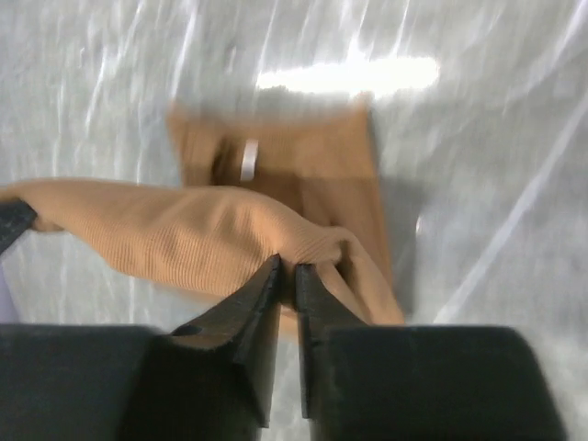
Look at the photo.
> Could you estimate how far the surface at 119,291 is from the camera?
42.1 centimetres.
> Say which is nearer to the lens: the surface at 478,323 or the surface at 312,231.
The surface at 312,231.
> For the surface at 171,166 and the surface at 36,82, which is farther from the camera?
The surface at 36,82.
